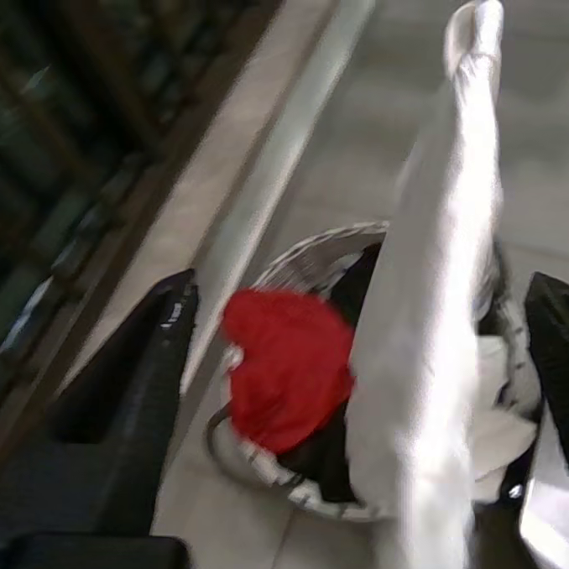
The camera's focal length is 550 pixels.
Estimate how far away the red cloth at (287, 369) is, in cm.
67.5
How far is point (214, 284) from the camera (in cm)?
100.4
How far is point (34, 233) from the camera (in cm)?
70.9
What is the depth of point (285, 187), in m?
1.155
